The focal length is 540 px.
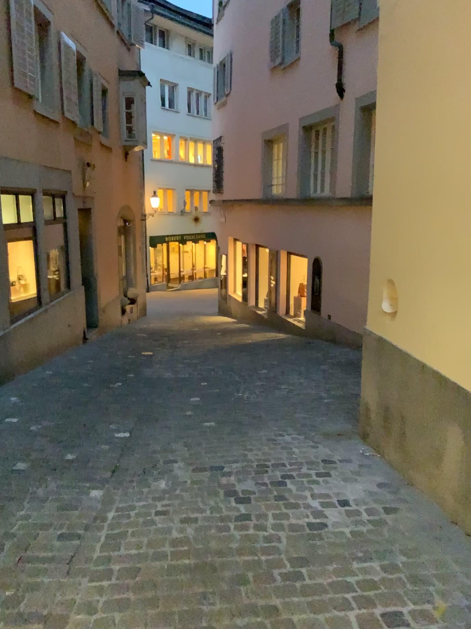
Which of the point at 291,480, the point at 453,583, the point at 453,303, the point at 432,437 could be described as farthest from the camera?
the point at 291,480

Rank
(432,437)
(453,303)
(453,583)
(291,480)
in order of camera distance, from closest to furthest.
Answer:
(453,583), (453,303), (432,437), (291,480)

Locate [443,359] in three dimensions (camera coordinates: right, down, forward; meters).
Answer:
(1.13, 0.25, 2.97)

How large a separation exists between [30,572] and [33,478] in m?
1.14

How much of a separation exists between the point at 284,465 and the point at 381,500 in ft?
2.55

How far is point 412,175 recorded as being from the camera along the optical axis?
10.8ft

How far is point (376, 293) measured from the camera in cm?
386

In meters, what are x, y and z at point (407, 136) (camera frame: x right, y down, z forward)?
(1.05, -1.09, 3.32)

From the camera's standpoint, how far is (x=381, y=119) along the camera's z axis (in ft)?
11.8

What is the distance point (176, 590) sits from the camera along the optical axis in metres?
2.33

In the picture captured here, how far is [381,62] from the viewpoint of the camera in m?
3.54

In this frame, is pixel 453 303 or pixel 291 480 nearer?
pixel 453 303

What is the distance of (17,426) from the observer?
15.0 ft

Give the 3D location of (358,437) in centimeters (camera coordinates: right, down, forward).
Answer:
(96, 95, 427)

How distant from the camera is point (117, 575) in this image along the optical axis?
2.46 metres

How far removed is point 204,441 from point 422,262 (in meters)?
2.17

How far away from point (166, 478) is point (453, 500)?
5.69ft

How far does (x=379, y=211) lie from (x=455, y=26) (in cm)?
123

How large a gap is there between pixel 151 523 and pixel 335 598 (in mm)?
1103

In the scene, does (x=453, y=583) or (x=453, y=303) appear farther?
(x=453, y=303)

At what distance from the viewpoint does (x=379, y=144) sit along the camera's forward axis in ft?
11.9

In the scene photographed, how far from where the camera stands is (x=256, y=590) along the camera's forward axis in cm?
231
